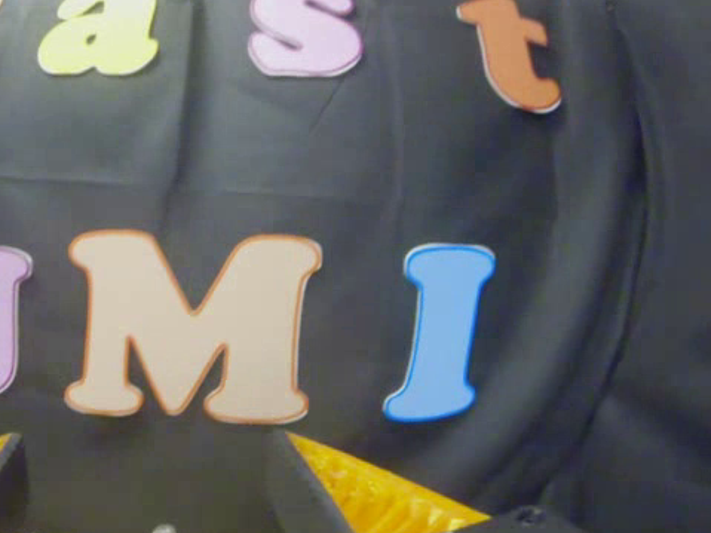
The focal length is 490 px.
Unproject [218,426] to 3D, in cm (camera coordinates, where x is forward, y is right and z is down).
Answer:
(66.1, -18.5, 27.3)

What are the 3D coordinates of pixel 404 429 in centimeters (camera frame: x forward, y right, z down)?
(72.5, 9.7, 28.3)

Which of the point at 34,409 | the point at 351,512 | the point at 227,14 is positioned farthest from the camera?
the point at 227,14

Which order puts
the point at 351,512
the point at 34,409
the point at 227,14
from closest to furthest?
1. the point at 351,512
2. the point at 34,409
3. the point at 227,14

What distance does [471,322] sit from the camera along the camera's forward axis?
29.51 inches

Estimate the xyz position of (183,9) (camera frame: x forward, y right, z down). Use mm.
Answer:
(668, -247, -496)

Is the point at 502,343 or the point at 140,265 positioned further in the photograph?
the point at 502,343

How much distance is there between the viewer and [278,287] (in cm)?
67.4

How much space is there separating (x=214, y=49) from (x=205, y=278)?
0.419 metres

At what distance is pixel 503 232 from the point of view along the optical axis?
77.9 cm

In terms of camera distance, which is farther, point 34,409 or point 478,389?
point 478,389

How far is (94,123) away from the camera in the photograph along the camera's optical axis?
2.036 ft

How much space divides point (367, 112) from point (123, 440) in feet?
2.263

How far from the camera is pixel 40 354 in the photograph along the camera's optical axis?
23.15 inches

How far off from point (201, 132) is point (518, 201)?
1.771 feet

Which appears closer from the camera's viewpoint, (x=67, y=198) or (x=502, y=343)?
(x=67, y=198)

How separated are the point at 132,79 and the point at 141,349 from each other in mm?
480

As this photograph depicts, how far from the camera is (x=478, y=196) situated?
0.769 metres

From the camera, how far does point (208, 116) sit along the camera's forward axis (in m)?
0.668

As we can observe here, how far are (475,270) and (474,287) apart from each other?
2.8 centimetres

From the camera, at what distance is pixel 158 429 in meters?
0.637

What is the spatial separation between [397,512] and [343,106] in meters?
0.708

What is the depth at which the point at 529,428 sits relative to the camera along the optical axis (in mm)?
770
